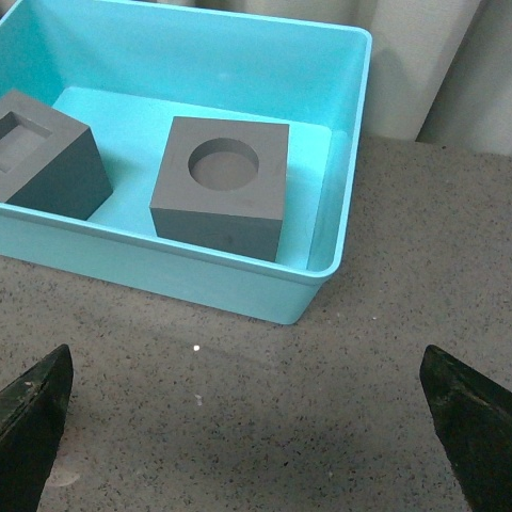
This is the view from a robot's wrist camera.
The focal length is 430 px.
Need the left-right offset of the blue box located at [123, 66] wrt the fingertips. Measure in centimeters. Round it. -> Left by 9 centimeters
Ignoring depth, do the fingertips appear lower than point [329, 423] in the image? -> No
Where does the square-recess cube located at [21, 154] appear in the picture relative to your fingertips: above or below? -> Above
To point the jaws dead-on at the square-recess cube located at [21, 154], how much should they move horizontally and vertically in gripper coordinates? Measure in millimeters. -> Left by 153 millimeters / down by 25 millimeters
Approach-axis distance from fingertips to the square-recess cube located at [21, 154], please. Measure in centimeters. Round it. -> 26 centimeters
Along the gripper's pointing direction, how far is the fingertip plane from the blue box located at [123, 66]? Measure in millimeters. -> 403 millimeters
